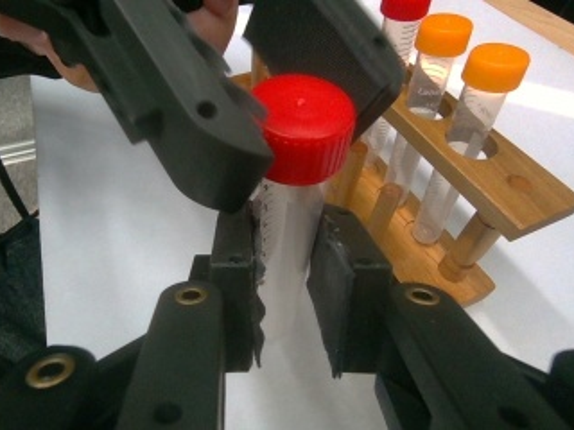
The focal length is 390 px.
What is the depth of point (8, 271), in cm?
28.6
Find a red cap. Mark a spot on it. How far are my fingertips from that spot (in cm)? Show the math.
Where the fingertips would meet: pixel (275, 237), depth ≈ 11.2 cm
Red cap: pixel (307, 126), depth ≈ 5.8 cm
Ahead = object depth − fingertip depth = 5.8 − 11.2 = -5.4 cm
Right of the fingertips ≈ 0.0 cm
Down from the fingertips ≈ -2.0 cm
Total distance = √(ahead² + right² + down²) = √((-5.4)² + 0.0² + (-2.0)²) = 5.8 cm
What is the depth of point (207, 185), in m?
0.07
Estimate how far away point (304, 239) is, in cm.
8.5
